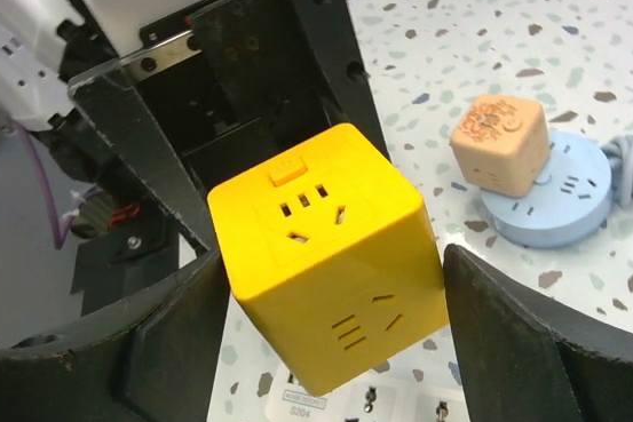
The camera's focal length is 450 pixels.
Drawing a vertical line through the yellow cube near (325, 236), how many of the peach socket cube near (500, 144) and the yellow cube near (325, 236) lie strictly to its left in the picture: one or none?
none
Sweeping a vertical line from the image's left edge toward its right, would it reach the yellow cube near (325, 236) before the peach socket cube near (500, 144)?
yes
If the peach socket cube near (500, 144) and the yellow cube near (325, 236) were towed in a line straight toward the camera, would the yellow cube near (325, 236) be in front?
yes
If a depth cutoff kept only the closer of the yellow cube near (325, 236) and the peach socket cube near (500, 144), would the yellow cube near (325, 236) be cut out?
no
